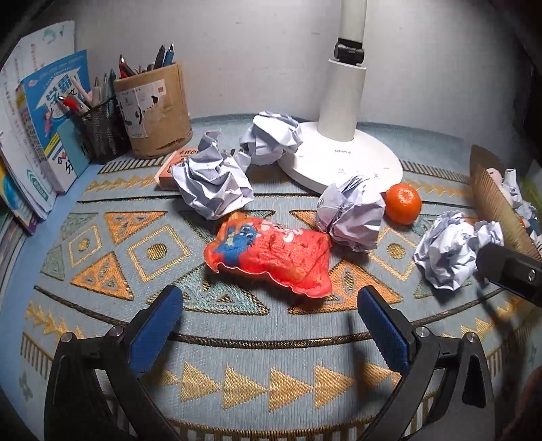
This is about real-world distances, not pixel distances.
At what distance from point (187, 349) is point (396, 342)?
114 mm

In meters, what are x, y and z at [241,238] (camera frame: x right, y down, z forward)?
(-0.018, 0.008, 0.132)

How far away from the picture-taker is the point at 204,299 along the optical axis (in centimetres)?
12.8

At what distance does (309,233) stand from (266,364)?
88 millimetres

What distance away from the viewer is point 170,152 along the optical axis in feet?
0.803

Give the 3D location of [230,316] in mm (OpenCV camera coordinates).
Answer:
(-24, 57, 122)

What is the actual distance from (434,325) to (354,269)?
0.085 meters

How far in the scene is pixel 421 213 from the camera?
182mm

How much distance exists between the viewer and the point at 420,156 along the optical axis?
263mm

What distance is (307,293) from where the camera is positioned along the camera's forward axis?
0.379 ft

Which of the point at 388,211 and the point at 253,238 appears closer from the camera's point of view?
the point at 253,238

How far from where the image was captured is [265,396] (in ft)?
0.294

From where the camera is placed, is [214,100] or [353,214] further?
[214,100]

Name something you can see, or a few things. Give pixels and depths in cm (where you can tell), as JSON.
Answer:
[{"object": "orange box", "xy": [176, 166], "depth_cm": 15.4}, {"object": "red snack packet", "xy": [271, 257], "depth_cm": 12.5}, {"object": "mesh pen holder", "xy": [98, 130]}, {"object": "cardboard pen pot", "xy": [154, 108], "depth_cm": 19.2}]

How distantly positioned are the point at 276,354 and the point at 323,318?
0.123 feet

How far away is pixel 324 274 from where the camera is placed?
0.419 ft

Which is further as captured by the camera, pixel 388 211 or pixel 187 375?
pixel 388 211

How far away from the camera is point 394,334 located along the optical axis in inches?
2.57
